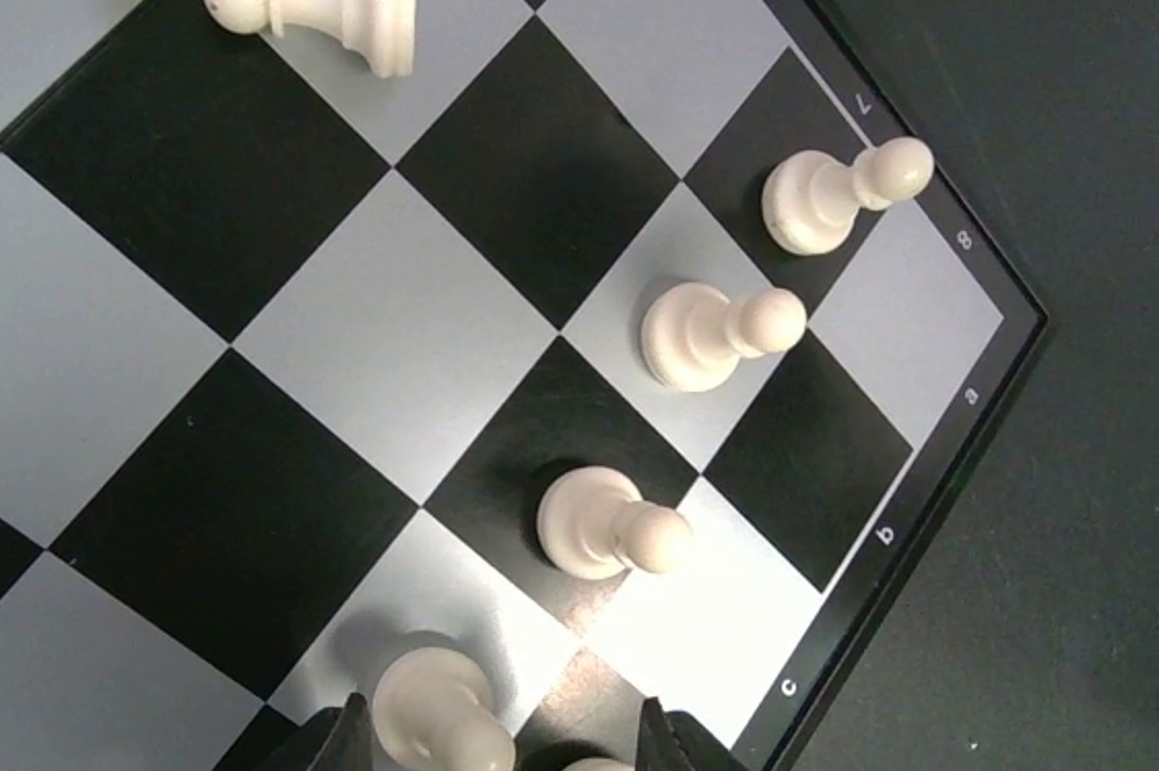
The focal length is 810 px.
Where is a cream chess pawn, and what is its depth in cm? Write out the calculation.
Location: (813, 198)
Endpoints: (770, 230), (912, 138)
Size in the image = √((912 − 770)² + (230 − 138)²) = 169 px
True size ≈ 2.3 cm
Distance from the camera = focal length × true size ÷ size in the image = 810 × 2.3 ÷ 169 = 11.0 cm
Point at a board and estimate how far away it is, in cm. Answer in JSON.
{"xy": [236, 334], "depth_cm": 9.8}
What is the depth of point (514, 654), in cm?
11.3
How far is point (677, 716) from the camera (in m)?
0.09
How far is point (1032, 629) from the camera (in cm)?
17.6
